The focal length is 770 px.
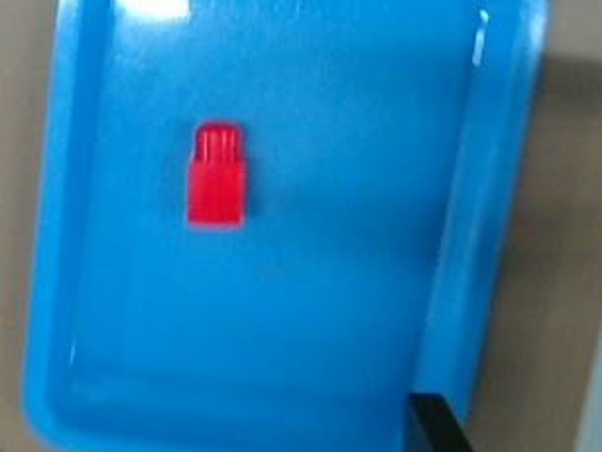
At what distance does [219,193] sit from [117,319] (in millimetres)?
115

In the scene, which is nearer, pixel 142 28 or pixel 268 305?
pixel 142 28

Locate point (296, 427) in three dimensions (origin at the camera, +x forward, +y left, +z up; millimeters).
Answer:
(503, 5, -127)

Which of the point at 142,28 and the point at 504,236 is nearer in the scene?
the point at 142,28

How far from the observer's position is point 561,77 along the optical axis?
1.502 feet

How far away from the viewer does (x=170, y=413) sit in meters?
0.494

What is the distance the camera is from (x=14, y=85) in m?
0.433

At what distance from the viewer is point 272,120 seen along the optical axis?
0.451m

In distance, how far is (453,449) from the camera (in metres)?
0.132

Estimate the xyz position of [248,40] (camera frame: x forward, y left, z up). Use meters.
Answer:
(0.437, 0.031, 0.109)

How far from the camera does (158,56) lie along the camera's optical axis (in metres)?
0.435

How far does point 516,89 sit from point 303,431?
0.815 ft

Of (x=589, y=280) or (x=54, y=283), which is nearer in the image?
(x=54, y=283)

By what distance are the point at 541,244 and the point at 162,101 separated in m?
0.247

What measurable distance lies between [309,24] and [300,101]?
0.045 meters

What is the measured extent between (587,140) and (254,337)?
23.4cm

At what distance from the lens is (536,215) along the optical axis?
48.0 cm

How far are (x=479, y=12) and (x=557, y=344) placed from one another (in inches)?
8.43

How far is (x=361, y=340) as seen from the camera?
493 mm

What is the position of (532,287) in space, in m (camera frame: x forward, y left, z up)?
(0.493, -0.141, -0.037)

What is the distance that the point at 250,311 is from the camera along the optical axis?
1.584 ft
